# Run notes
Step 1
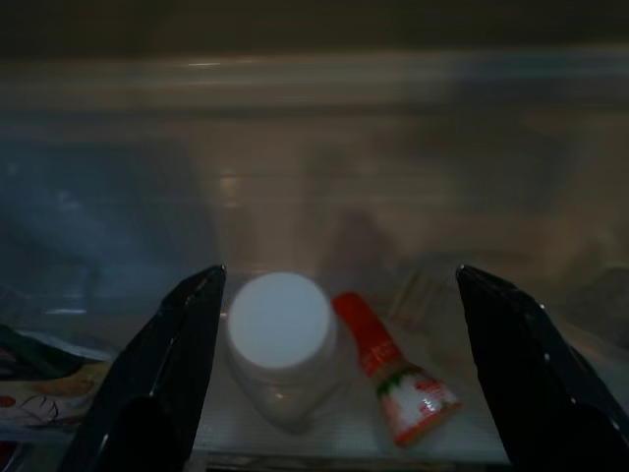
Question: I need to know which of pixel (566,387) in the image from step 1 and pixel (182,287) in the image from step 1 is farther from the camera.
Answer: Pixel (182,287) in the image from step 1.

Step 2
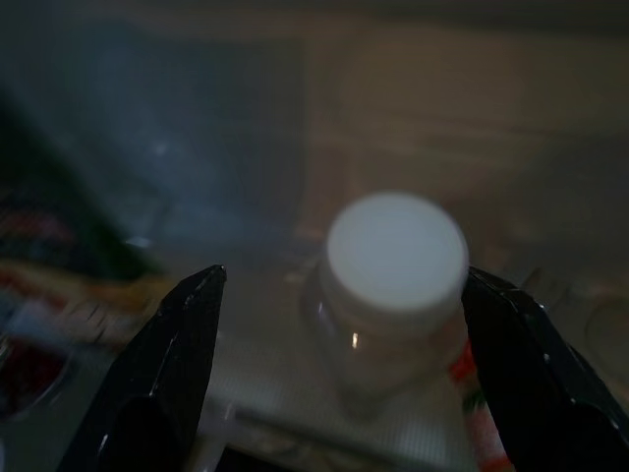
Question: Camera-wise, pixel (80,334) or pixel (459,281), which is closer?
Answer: Pixel (459,281).

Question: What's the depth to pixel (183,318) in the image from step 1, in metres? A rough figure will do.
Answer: 0.08 meters.

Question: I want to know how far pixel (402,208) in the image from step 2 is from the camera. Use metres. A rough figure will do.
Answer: 0.11 meters.

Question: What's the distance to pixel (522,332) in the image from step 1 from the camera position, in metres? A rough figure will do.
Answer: 0.08 meters.

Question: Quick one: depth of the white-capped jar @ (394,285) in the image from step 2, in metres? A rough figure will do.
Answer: 0.09 meters.

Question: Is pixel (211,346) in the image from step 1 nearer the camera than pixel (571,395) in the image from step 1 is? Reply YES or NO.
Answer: NO.

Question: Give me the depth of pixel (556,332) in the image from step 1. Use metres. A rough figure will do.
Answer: 0.07 meters.

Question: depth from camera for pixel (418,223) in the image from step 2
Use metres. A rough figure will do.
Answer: 0.11 meters.

